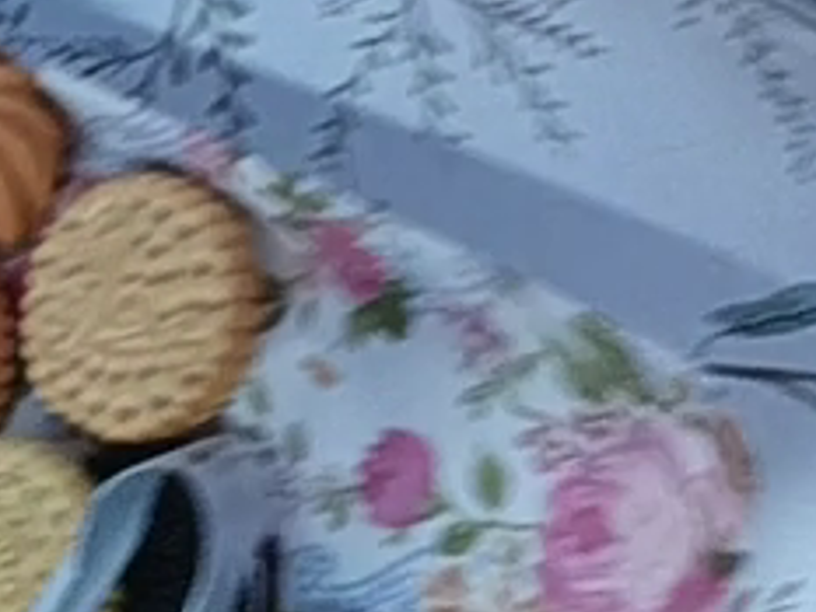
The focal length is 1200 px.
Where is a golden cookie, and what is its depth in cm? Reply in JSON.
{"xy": [141, 323], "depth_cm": 20.1}
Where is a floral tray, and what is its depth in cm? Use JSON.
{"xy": [513, 533], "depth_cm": 17.3}
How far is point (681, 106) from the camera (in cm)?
17.3
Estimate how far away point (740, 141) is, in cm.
16.7
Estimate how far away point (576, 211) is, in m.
0.179
